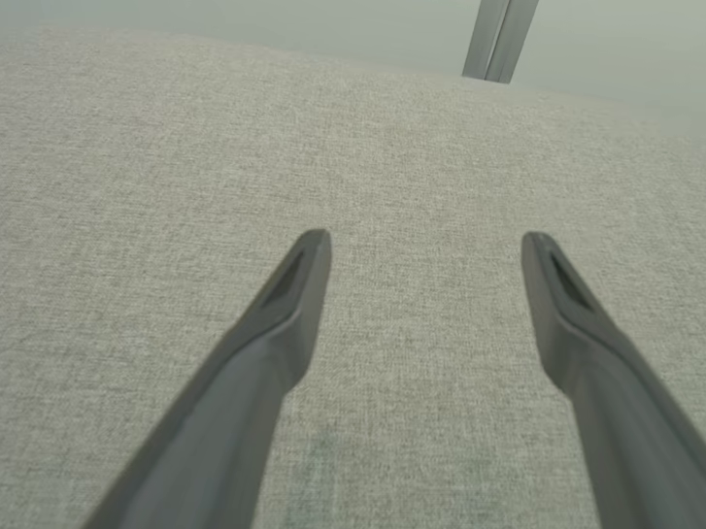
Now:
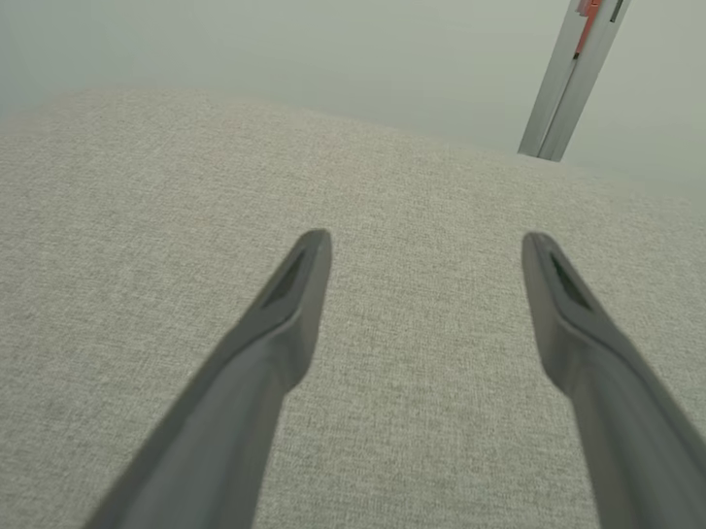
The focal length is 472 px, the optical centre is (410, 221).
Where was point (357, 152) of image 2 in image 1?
[238, 85]
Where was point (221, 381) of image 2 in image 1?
on the gripper
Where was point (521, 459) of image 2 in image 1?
[427, 507]
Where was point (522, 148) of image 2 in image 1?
[467, 69]
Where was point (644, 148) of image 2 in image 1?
[600, 62]
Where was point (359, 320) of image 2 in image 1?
[205, 322]
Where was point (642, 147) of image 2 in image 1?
[598, 61]
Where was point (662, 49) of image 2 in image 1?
out of view
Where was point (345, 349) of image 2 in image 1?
[177, 370]
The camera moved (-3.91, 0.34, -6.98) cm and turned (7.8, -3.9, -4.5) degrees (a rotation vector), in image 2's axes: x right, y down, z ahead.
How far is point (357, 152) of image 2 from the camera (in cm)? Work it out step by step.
In image 1: (238, 85)
Lens distortion: small
With the camera's turn undone = (238, 85) rotated by (-7.8, 3.9, 4.5) degrees = (286, 143)
Parallax in x = 286 - 357 = -71 px
Pixels from centre = 286 - 410 = -124 px
Depth = (focal length · move right - pixels from centre · move ahead) / parallax = (472 · (-3.91) - (-124) · (-6.98)) / (-71) = (-1845.52 - 865.52) / (-71) = -2711.04 / (-71) = 38.2 cm
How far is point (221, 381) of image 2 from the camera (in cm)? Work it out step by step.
In image 1: it moves with the camera, so can't triangulate
Depth ≈ 6.7 cm
